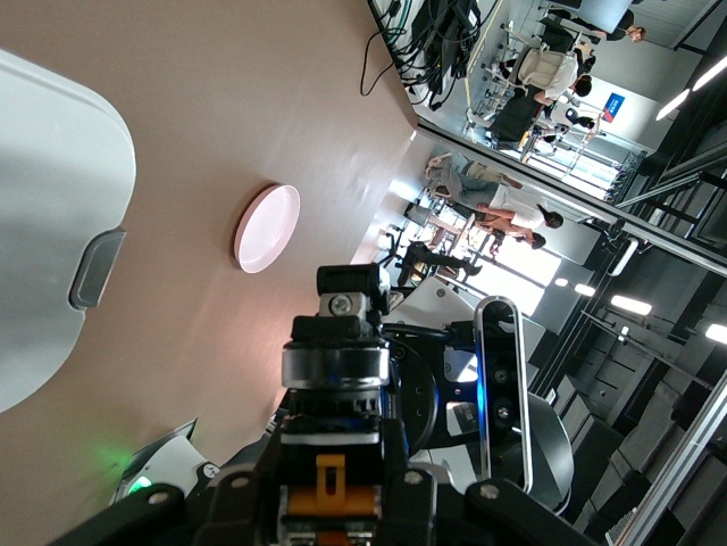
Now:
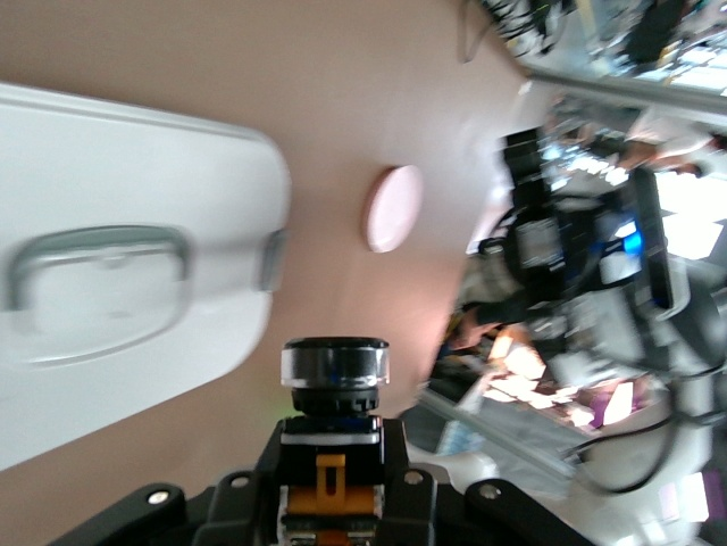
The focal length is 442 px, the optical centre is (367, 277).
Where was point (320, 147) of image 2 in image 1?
[194, 143]
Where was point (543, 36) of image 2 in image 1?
[433, 93]
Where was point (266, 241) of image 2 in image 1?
[91, 242]
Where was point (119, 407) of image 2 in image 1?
out of view
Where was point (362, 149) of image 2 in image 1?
[243, 157]
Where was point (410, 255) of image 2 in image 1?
[278, 279]
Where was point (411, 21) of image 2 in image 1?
[316, 37]
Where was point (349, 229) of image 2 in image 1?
[214, 242]
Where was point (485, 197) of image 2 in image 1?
[364, 233]
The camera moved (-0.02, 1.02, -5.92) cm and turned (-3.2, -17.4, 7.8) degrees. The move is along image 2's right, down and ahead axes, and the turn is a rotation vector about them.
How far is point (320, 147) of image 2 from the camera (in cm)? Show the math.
Same point in image 1: (194, 143)
Lens distortion: small
With the camera's turn undone = (194, 143) rotated by (3.2, 17.4, -7.8) degrees = (317, 141)
Parallax in y = 141 - 147 = -6 px, too small to triangulate
Estimated depth ≈ 66.8 cm
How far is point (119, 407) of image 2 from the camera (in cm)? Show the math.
Same point in image 1: out of view, so can't triangulate
Estimated depth ≈ 34.7 cm
